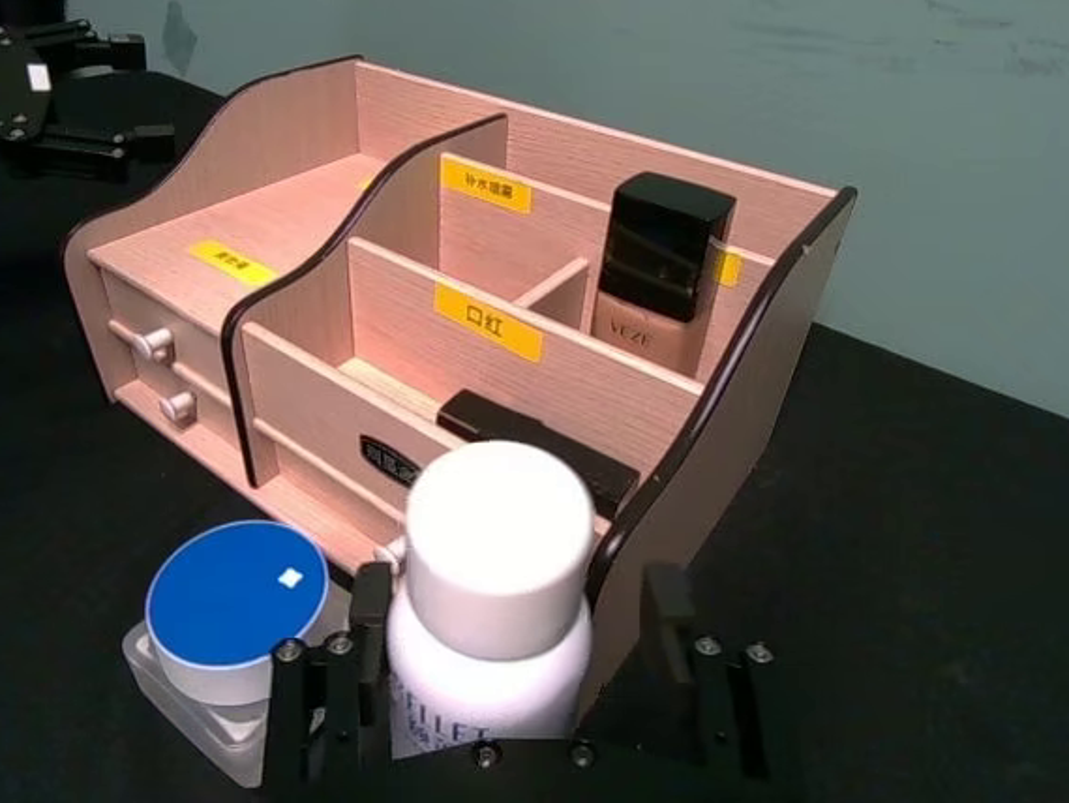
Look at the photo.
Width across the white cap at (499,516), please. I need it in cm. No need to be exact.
4 centimeters.
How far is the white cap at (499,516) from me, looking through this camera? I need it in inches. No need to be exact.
6 inches.
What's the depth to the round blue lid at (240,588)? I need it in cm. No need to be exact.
22 centimeters.
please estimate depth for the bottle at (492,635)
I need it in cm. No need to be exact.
13 centimeters.
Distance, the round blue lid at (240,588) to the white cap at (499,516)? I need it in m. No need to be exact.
0.11 meters.
